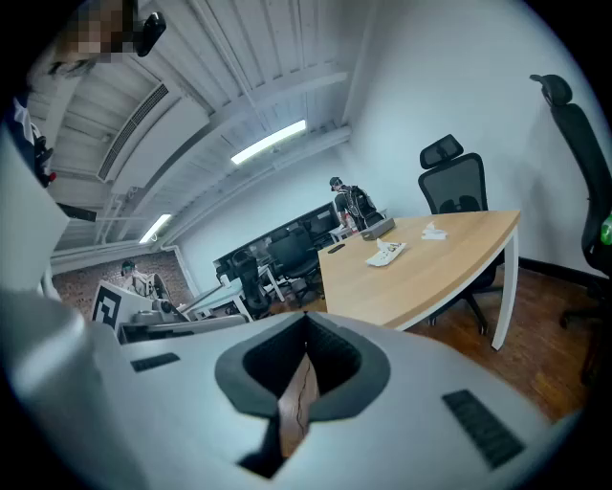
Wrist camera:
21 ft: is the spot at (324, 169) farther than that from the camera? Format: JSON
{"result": false}
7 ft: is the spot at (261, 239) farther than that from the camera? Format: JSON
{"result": true}
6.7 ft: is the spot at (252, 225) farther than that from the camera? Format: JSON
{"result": true}
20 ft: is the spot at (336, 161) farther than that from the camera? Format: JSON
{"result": false}
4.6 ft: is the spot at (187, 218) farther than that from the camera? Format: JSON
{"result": true}
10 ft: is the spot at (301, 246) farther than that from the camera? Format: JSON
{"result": false}
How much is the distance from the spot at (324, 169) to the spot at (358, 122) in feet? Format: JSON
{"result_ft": 4.1}
